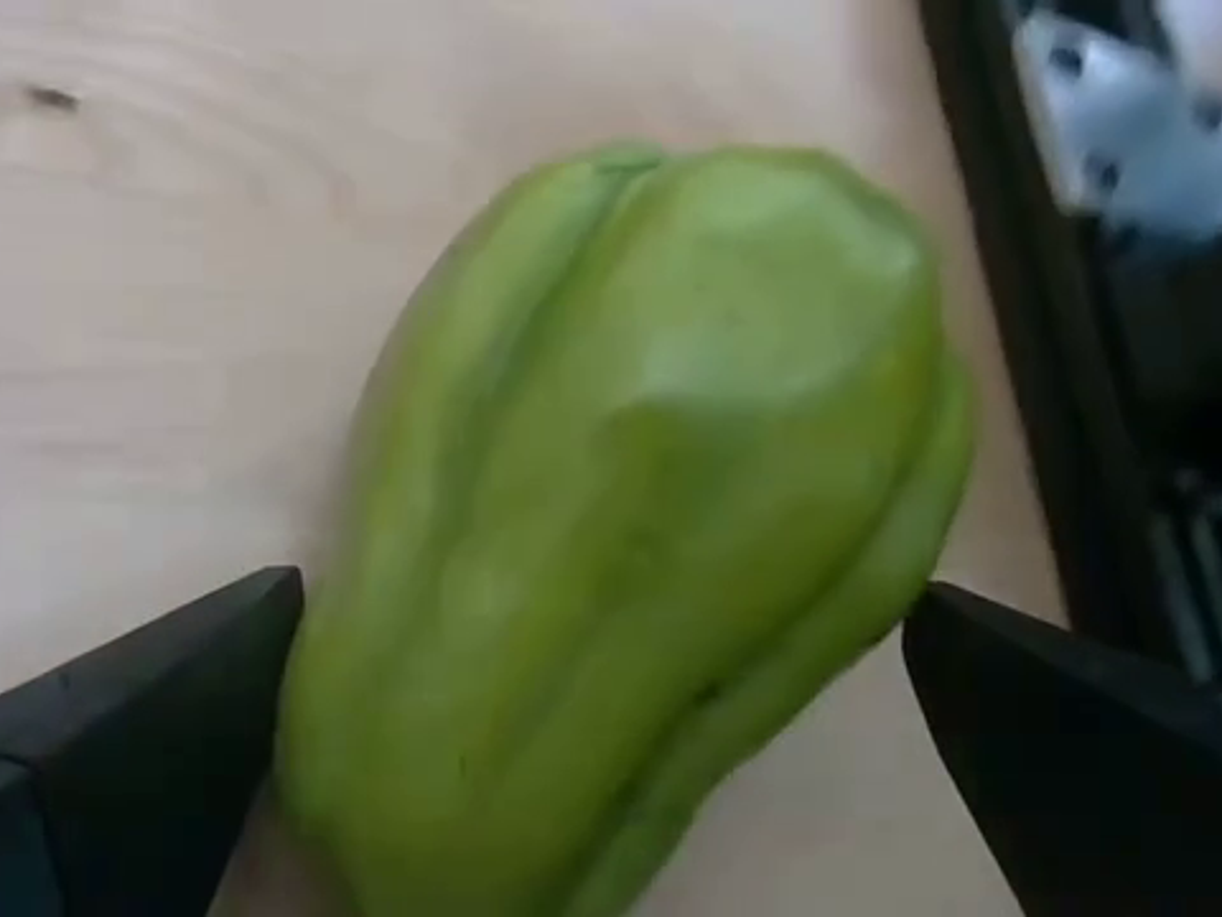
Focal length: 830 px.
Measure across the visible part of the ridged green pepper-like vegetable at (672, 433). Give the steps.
True size ≈ 9.7 cm
Opposite edges: (299, 828), (892, 201)
Size in the image = √((892 − 299)² + (828 − 201)²) = 863 px
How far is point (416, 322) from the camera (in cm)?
10.1
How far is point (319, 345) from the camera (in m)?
0.129
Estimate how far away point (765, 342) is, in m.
0.087
